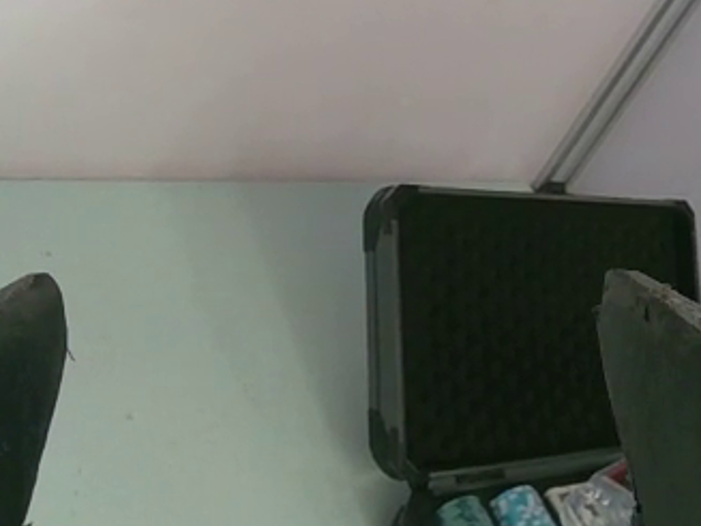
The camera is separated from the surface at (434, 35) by 87 centimetres.
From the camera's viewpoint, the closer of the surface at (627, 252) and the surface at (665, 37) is the surface at (627, 252).
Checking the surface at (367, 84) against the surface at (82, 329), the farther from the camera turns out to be the surface at (367, 84).
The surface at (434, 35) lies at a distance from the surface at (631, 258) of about 28 centimetres.
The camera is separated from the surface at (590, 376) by 76 centimetres.
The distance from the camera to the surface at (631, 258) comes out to 79 centimetres.
